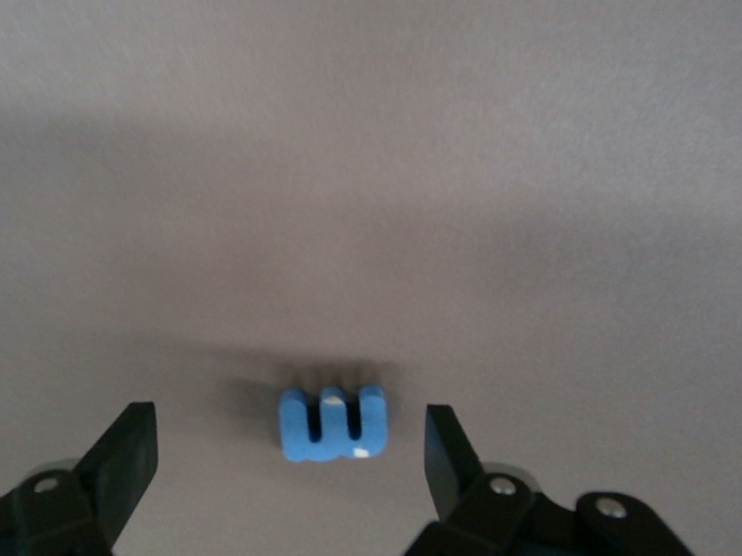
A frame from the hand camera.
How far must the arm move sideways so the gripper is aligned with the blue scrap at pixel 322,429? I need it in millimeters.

right by 10 mm

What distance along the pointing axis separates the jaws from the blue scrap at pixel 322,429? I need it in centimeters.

1.0 cm

